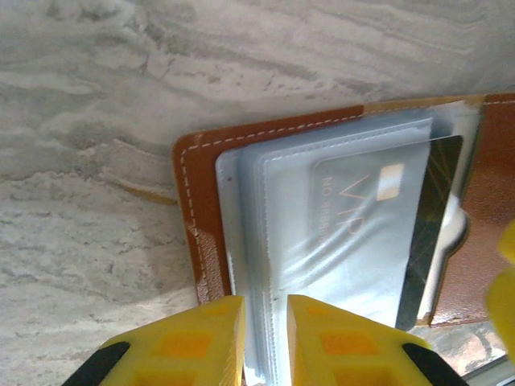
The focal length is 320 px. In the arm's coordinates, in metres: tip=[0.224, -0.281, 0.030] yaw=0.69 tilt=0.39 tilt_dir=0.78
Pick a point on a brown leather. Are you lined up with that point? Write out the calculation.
Brown leather: pixel (488, 203)
Where the gripper would land: (262, 305)
Offset right in the picture ≈ 0.091 m
Offset up in the picture ≈ 0.019 m
Picture right, in the arm's axes = (cos(yaw), sin(yaw)) = (cos(0.69), sin(0.69)) = (0.771, 0.637)
Picture up, in the arm's axes = (-sin(yaw), cos(yaw)) = (-0.637, 0.771)
Move = offset right × picture right + offset up × picture up = 0.091 × (0.771, 0.637) + 0.019 × (-0.637, 0.771) = (0.058, 0.073) m
Target = tip + move = (0.224, -0.281) + (0.058, 0.073) = (0.282, -0.208) m
Length of the move = √(0.058² + 0.073²) = 0.093 m
Lined up (within 0.02 m)? 0.093 ≥ 0.02, so no
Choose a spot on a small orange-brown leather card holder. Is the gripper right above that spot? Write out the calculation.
Small orange-brown leather card holder: pixel (475, 263)
Where the gripper would land: (262, 305)
Offset right in the picture ≈ 0.095 m
Offset up in the picture ≈ -0.011 m, ignoring height (the point only appears above the landing spot because of the viewpoint)
Picture right, in the arm's axes = (cos(yaw), sin(yaw)) = (cos(0.69), sin(0.69)) = (0.771, 0.637)
Picture up, in the arm's axes = (-sin(yaw), cos(yaw)) = (-0.637, 0.771)
Move = offset right × picture right + offset up × picture up = 0.095 × (0.771, 0.637) + (-0.011) × (-0.637, 0.771) = (0.080, 0.052) m
Target = tip + move = (0.224, -0.281) + (0.080, 0.052) = (0.304, -0.229) m
Length of the move = √(0.080² + 0.052²) = 0.095 m
Lined up (within 0.02 m)? 0.095 ≥ 0.02, so no
